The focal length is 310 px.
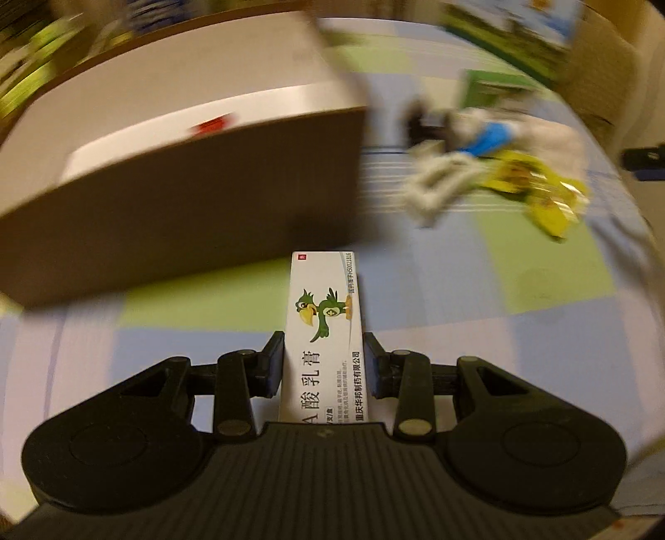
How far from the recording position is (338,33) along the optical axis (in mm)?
444

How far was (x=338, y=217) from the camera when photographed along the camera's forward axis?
7.72 inches

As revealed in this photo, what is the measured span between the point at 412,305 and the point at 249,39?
1.035 feet

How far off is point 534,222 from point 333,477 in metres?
0.29

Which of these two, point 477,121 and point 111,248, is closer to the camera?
point 111,248

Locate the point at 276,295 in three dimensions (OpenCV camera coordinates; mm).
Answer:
(-33, 22, 209)

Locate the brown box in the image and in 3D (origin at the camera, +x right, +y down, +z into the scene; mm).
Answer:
(179,199), at (-76, -33, 147)

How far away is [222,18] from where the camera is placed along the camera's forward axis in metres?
0.24

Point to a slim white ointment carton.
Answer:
(322,327)

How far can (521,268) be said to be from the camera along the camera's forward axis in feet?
0.71

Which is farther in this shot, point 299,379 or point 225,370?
point 299,379

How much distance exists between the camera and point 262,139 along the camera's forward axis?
0.13m

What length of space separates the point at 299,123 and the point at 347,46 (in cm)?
41.0

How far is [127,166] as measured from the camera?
118 mm

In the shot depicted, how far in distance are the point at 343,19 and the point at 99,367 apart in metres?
0.69

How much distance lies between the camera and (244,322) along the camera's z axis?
0.20 meters

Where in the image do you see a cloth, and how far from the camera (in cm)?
(540, 266), 21.8 cm

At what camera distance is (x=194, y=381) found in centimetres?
8.7

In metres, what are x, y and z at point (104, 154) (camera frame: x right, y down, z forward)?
(-0.271, -0.134, 0.294)
